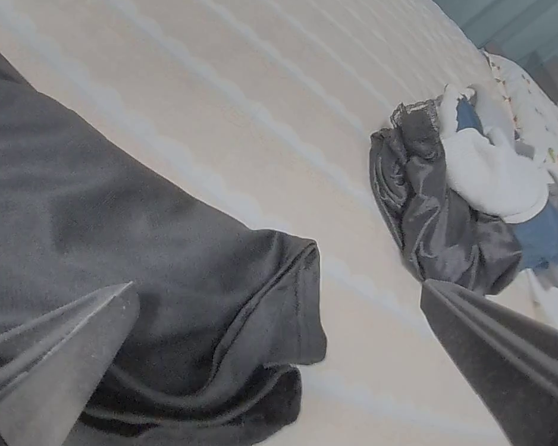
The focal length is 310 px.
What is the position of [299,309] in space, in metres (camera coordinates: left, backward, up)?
(-0.012, -0.187, -0.052)

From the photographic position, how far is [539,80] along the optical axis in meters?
1.018

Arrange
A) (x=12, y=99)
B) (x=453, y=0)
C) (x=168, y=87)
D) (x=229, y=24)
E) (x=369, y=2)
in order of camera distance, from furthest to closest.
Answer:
1. (x=453, y=0)
2. (x=369, y=2)
3. (x=229, y=24)
4. (x=168, y=87)
5. (x=12, y=99)

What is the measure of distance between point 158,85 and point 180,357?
16.8 centimetres

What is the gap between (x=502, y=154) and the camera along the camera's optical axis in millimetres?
283

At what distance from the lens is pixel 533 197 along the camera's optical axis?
30.3cm

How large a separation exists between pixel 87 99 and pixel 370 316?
0.828 ft

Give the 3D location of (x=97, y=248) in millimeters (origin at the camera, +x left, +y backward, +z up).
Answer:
(82, -133, -15)

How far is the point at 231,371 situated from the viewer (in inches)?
5.98

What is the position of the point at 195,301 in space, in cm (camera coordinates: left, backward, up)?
(4.1, -15.6, -4.0)

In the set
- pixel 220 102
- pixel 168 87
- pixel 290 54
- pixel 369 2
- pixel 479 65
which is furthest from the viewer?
pixel 479 65

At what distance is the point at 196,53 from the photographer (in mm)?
214

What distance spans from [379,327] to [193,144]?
19.7 centimetres

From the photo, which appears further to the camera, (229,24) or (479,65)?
(479,65)

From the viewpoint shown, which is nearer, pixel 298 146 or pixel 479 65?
pixel 298 146

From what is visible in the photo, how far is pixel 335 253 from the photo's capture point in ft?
0.782

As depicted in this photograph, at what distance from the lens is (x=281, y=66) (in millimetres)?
264

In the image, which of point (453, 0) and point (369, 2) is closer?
point (369, 2)

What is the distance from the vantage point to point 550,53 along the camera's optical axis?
1.023 m

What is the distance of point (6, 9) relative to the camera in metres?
0.133

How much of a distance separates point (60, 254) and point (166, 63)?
153 mm

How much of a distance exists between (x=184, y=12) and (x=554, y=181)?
0.563 metres

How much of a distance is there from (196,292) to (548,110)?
46.67 inches
